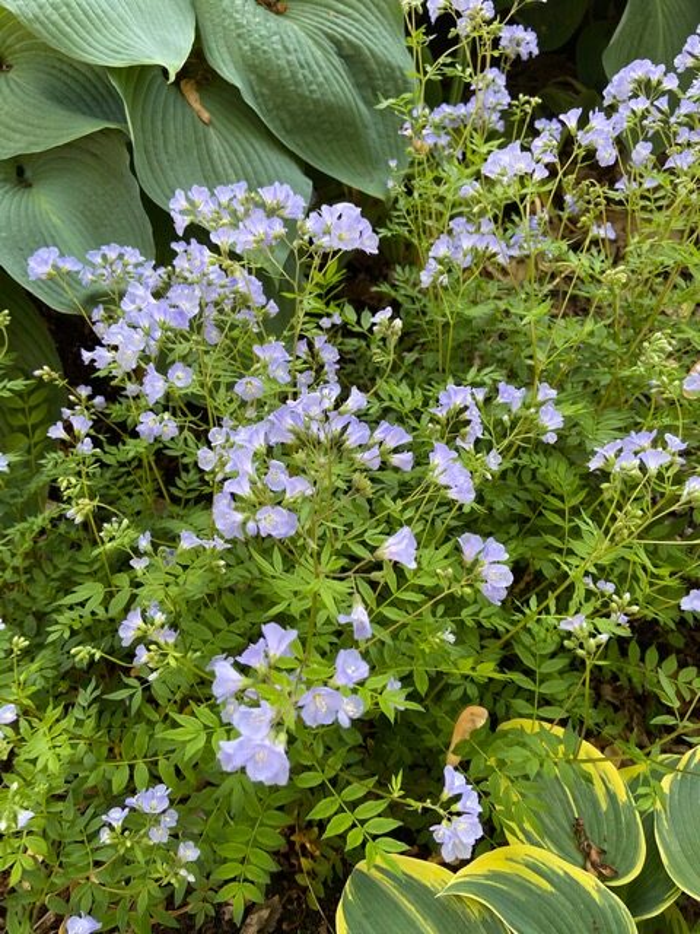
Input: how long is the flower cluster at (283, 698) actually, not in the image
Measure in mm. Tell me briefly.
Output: I'd put the flower cluster at (283, 698) at 86 mm.
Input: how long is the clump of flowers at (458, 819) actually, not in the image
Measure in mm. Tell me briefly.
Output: It's about 44 mm long.
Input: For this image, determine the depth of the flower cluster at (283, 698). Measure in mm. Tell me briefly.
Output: 566 mm, roughly.
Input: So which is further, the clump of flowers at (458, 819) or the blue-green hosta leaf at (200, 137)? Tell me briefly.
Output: My answer is the blue-green hosta leaf.
